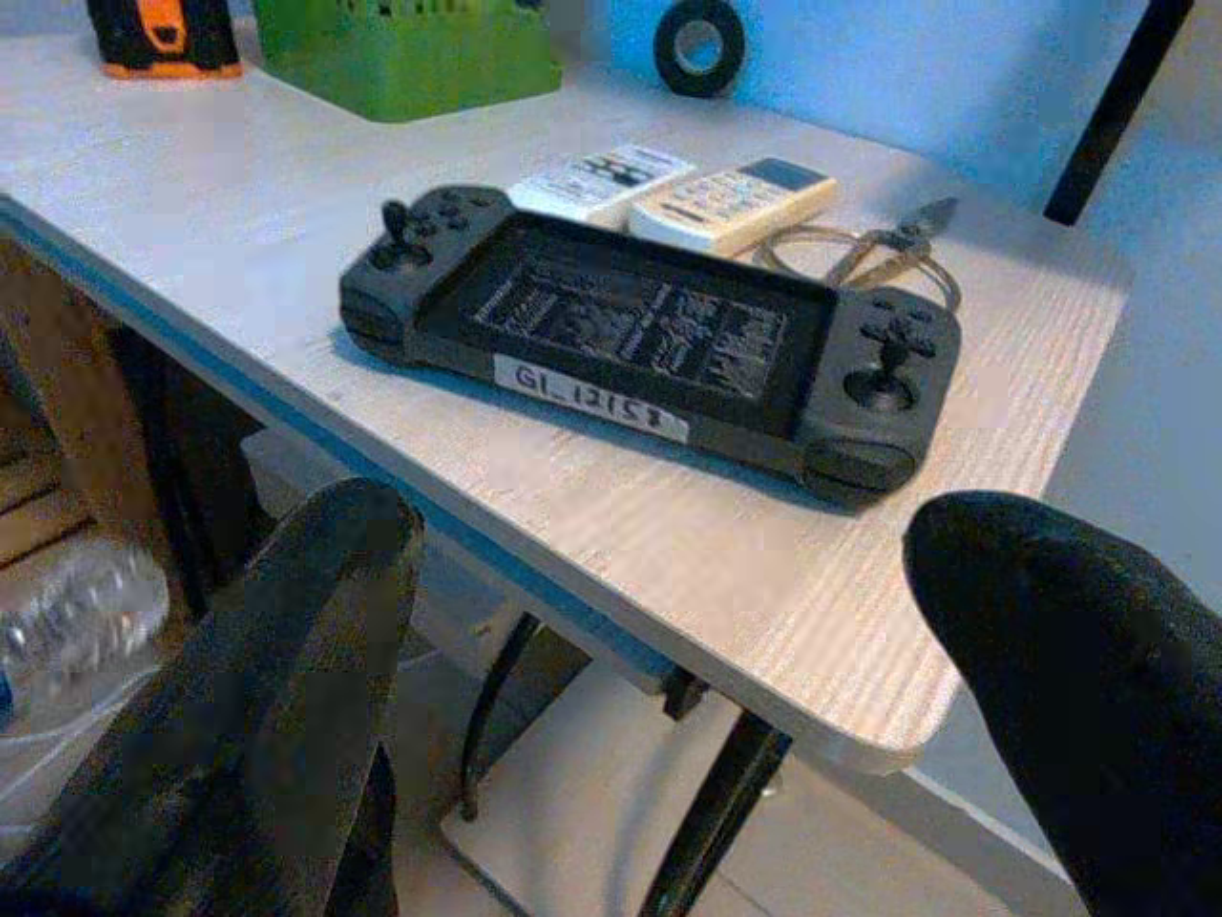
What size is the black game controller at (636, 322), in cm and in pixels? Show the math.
True size ≈ 20.0 cm
Endpoints: (376, 241), (939, 418)
Apparent size = √((939 − 376)² + (418 − 241)²) = 590 px
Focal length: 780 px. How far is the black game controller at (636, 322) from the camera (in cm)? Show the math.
Depth = focal length × true size ÷ apparent size = 780 × 20.0 ÷ 590 = 26.4 cm
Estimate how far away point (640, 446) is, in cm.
26.1
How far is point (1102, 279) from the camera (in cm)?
42.0
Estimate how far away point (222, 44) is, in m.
0.509
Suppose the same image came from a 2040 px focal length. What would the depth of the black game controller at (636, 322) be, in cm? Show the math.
Depth = focal length × true size ÷ apparent size = 2040 × 20.0 ÷ 590 = 69.2 cm
